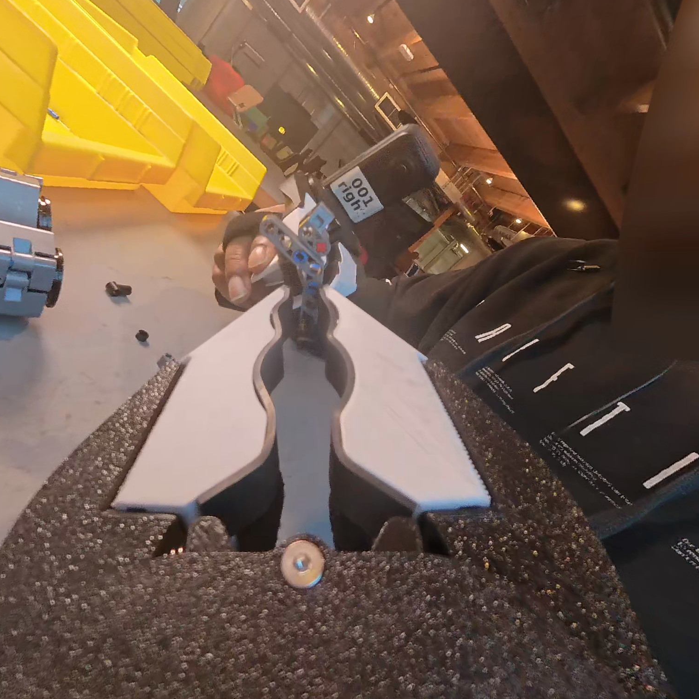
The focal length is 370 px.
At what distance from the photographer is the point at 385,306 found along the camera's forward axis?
0.49 m

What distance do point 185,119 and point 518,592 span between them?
1.546 ft

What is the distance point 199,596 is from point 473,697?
0.03m

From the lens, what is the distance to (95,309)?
8.52 inches

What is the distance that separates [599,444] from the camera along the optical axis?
253mm

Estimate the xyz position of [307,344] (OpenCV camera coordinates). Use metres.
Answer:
(-0.054, -0.009, 0.442)

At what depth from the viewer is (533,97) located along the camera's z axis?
12.058 ft

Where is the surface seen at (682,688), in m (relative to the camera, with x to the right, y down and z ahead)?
(0.146, 0.149, 0.192)

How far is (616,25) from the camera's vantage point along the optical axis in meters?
3.09

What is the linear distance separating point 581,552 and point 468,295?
1.254ft

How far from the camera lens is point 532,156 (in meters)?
4.15

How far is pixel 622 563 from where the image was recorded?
214 mm

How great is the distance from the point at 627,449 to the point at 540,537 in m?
0.22

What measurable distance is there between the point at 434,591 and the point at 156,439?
2.18 inches

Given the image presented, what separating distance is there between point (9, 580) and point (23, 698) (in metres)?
0.02

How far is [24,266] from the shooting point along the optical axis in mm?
143

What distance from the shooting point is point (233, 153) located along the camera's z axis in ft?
1.86

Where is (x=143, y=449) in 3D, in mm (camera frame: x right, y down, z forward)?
(-41, 19, 70)
